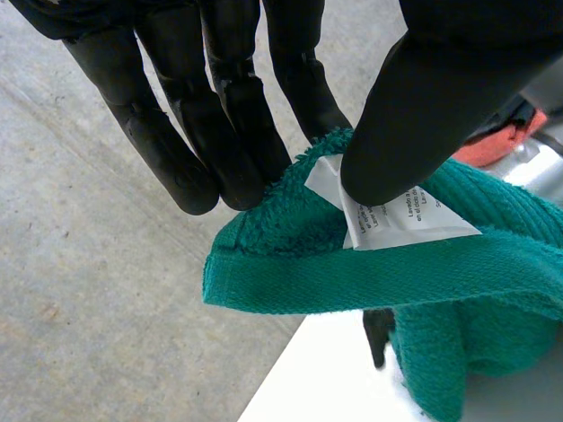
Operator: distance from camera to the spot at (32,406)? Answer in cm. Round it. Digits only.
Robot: 58
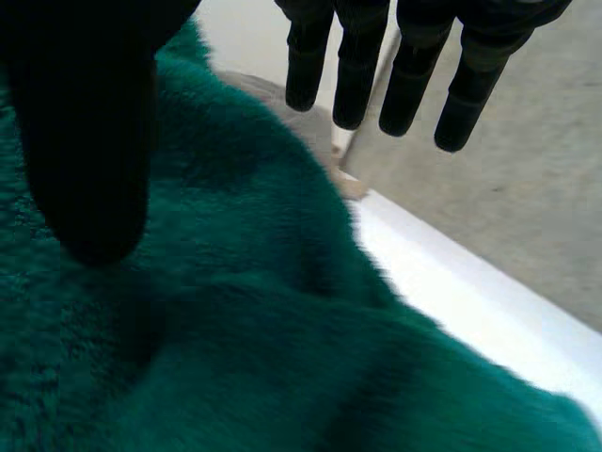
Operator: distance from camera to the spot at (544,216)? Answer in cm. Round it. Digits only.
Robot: 48
